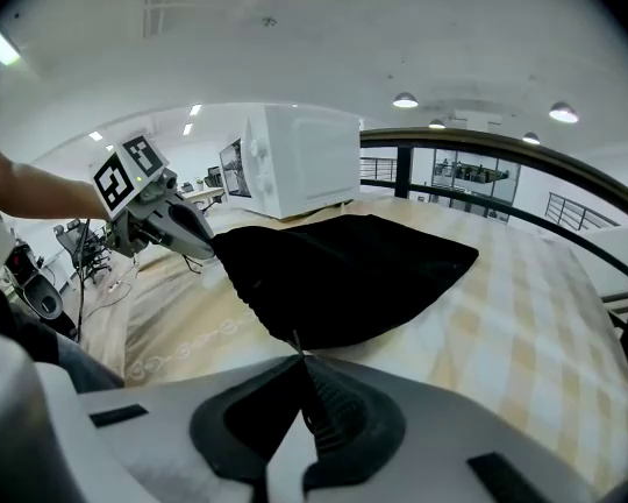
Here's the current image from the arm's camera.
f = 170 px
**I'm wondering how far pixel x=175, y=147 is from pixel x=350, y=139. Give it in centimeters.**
713.5 cm.

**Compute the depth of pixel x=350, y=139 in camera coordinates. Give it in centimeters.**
44.3 cm.

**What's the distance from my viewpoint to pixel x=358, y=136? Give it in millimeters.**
460 mm.

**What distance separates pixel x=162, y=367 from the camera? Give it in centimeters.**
10.4 cm.

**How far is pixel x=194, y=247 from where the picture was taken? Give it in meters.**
0.213 m.

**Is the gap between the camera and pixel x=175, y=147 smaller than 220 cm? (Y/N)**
N.

